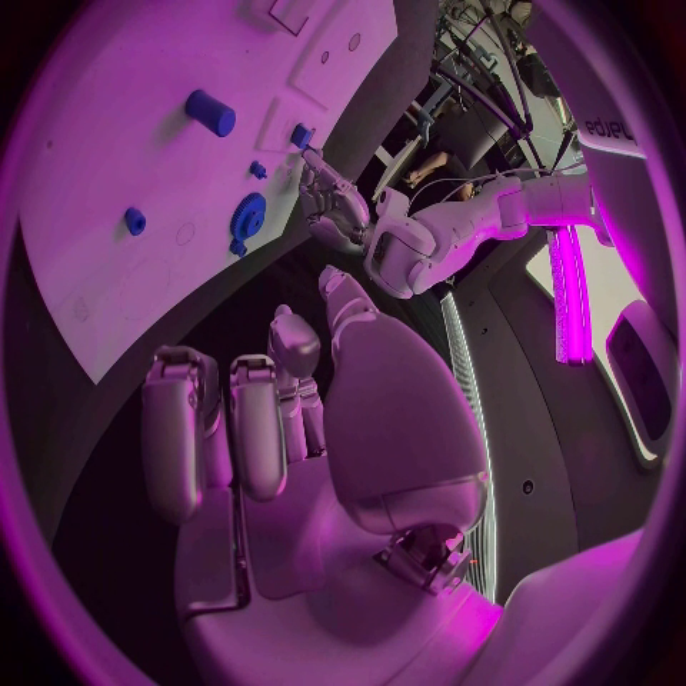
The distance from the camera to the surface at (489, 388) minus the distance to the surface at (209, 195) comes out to 1.2 m.
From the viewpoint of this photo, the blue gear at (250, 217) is 0.2 m away.
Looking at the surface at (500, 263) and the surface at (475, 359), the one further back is the surface at (500, 263).
